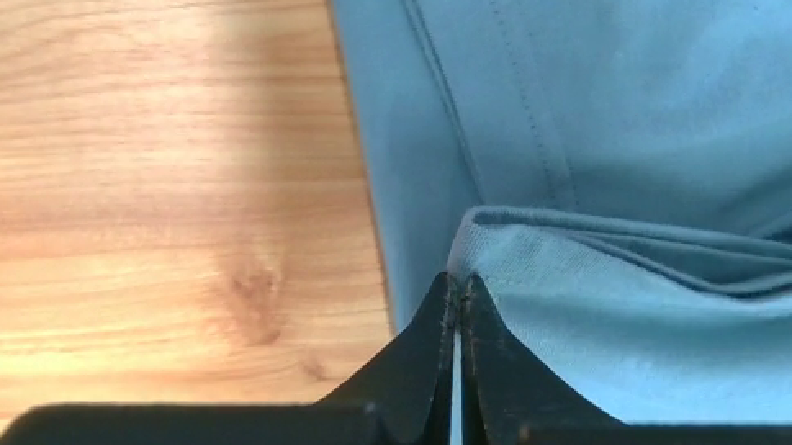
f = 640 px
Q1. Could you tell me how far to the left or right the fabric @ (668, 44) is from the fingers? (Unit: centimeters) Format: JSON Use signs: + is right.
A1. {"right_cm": 5.0}

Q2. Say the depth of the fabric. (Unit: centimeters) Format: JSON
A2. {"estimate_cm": 15.3}

